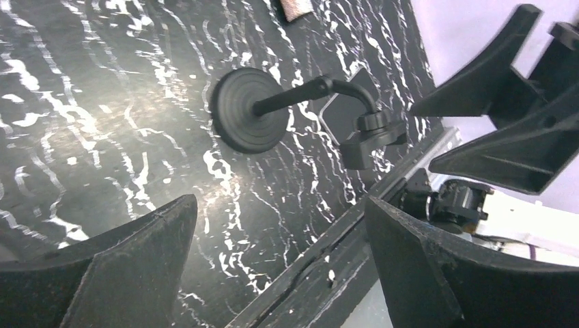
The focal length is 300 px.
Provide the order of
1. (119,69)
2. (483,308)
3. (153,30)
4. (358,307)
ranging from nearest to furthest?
(483,308) → (119,69) → (153,30) → (358,307)

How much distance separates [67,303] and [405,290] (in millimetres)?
95

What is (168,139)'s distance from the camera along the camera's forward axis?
334mm

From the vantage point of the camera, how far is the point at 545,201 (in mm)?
673

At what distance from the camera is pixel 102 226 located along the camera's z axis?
294 millimetres

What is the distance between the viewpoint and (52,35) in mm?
274

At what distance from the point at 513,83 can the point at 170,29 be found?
35.4 cm

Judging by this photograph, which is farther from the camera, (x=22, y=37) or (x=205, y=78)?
(x=205, y=78)

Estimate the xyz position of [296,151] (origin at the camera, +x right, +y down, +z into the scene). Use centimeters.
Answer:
(1.9, -2.4, 44.2)

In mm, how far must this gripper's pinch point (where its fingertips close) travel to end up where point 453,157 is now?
162

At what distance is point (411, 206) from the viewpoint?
56.3 centimetres

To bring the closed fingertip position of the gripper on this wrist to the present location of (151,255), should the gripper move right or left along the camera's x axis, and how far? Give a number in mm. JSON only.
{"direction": "left", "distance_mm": 42}

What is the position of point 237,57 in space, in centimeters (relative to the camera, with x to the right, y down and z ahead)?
(-6.0, -14.3, 38.7)

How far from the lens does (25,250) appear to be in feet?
0.851

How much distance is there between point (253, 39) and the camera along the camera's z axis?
402 mm

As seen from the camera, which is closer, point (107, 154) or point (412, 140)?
point (107, 154)

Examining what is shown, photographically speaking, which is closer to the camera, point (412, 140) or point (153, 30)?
point (153, 30)

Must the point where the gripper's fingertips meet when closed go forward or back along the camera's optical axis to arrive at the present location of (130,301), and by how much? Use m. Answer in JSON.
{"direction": "back", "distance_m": 0.064}

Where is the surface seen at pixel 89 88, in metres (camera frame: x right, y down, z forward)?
(-0.193, -0.078, 0.290)

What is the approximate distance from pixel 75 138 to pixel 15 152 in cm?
4.6

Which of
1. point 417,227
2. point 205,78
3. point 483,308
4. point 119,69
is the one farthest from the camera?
point 205,78

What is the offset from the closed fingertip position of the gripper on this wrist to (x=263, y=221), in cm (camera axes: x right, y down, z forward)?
(-2.5, 5.6, 25.7)

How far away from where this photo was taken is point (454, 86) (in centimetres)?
28.2

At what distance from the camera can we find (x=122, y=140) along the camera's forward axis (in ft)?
1.005

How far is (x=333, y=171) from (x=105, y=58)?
344 mm

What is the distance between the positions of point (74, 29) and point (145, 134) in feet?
0.386

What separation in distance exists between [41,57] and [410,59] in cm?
62.4
